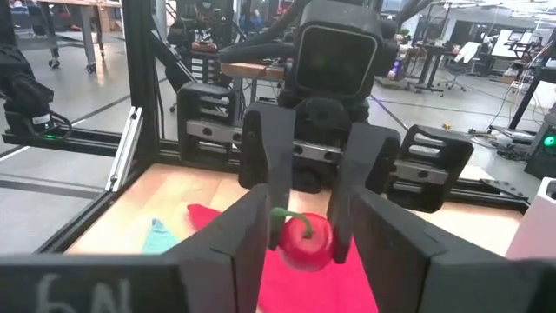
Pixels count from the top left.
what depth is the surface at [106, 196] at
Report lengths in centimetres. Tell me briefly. Around 43.6 cm.
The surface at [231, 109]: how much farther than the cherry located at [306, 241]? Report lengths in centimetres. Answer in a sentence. The surface at [231, 109] is 7.0 cm farther back.
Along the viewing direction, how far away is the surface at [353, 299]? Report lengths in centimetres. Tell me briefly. Looks like 31.2 cm.
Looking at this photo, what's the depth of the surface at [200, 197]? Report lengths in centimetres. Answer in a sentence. Its depth is about 45.9 cm.
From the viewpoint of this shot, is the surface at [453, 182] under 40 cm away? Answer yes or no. yes
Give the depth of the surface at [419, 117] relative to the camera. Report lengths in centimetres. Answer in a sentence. The depth is 390.6 cm.
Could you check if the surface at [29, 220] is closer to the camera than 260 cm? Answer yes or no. yes
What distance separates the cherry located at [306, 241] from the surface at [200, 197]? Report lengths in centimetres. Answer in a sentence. I'd say 36.4 cm.
